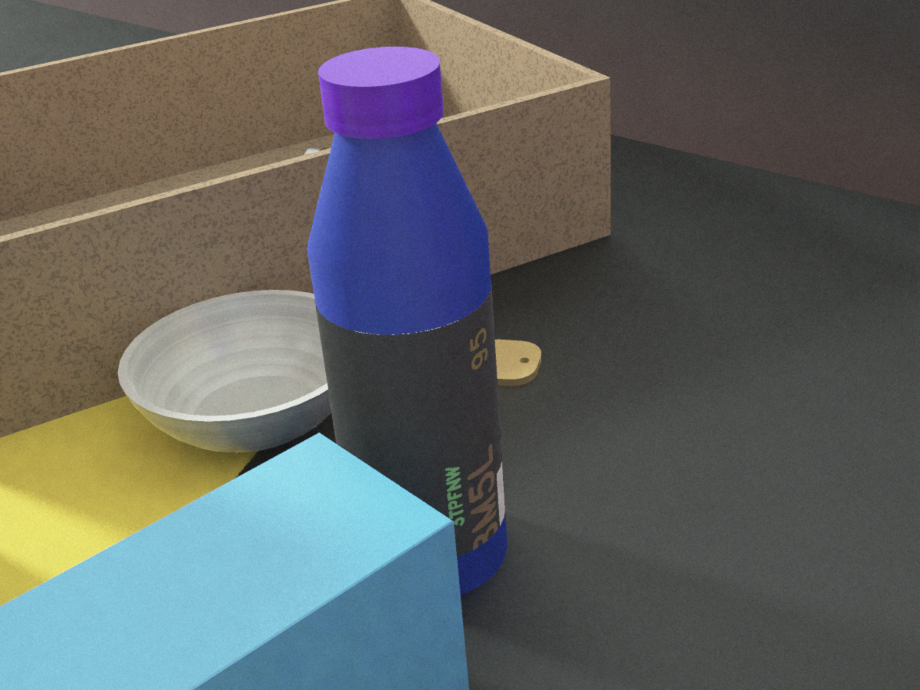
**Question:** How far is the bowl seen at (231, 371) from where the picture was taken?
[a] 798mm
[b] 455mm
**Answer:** b

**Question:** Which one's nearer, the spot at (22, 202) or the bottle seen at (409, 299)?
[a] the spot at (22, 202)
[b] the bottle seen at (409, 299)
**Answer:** b

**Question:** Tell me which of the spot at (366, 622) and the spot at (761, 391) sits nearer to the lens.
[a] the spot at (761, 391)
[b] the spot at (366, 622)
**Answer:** b

